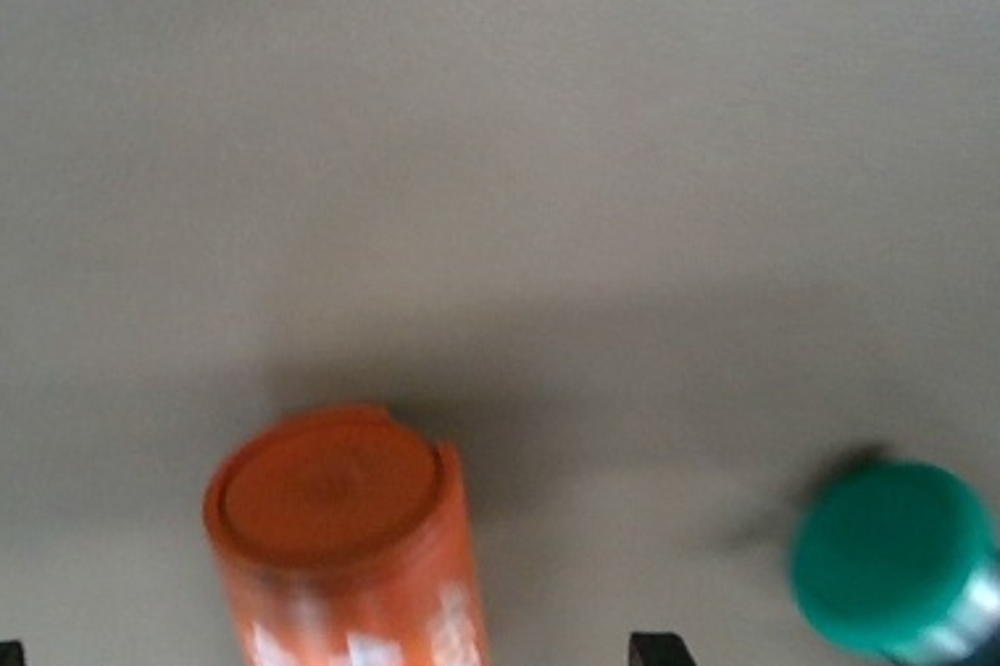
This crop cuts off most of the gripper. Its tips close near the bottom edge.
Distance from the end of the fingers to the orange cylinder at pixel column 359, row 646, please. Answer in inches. 0.2
